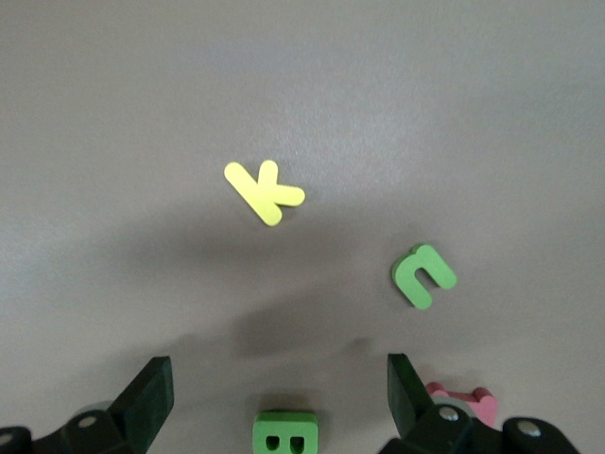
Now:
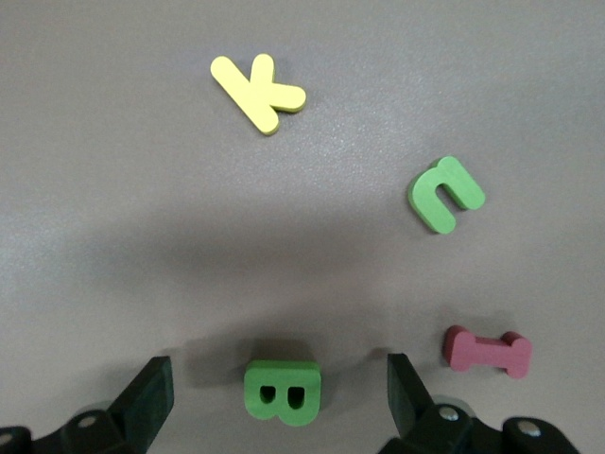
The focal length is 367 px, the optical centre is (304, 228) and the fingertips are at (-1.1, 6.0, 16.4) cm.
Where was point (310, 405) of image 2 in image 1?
[309, 451]
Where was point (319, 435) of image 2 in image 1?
out of view
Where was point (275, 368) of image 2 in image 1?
[279, 420]
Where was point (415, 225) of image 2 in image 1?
[398, 299]
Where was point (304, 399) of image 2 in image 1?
[304, 447]
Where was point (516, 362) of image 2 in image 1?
[484, 415]
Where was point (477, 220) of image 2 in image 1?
[450, 297]
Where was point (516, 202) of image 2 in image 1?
[483, 283]
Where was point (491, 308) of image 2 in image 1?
[463, 368]
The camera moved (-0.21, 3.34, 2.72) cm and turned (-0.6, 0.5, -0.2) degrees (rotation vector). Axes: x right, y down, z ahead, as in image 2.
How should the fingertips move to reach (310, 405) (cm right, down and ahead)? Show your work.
In image 1: (309, 451)
Lens distortion: small
Without the rotation = (309, 451) rotated by (0.6, -0.5, 0.2) degrees = (305, 446)
Parallax in y = 446 − 405 = 41 px
Pixels from centre = 446 − 228 = 218 px
Depth = (focal length × move down − pixels from centre × move ahead) ÷ parallax = (367 × 3.34 − 218 × 2.72) ÷ 41 = (1225.78 − 592.96) ÷ 41 = 632.82 ÷ 41 = 15.4 cm
Right of the camera = (x − centre x) × depth ÷ focal length = (310 − 304) × 15.4 ÷ 367 = 0.3 cm
Down from the camera = (y − centre y) × depth ÷ focal length = (405 − 228) × 15.4 ÷ 367 = 7.4 cm
Offset = (right, down, depth) − fingertips = (0.3, 7.4, 15.4) − (-1.1, 6.0, 16.4) = (1.4, 1.4, -1.0) cm
Is that point where the fingertips would close? maybe
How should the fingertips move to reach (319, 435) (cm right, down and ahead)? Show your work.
In image 1: out of view, so can't triangulate
Estimated depth ≈ 15.5 cm
Right of the camera = (x − centre x) × depth ÷ focal length = (319 − 304) × 15.5 ÷ 367 = 0.6 cm
Down from the camera = (y − centre y) × depth ÷ focal length = (435 − 228) × 15.5 ÷ 367 = 8.7 cm
Offset = (right, down, depth) − fingertips = (0.6, 8.7, 15.5) − (-1.1, 6.0, 16.4) = (1.7, 2.7, -0.9) cm
Is that point where the fingertips would close? no
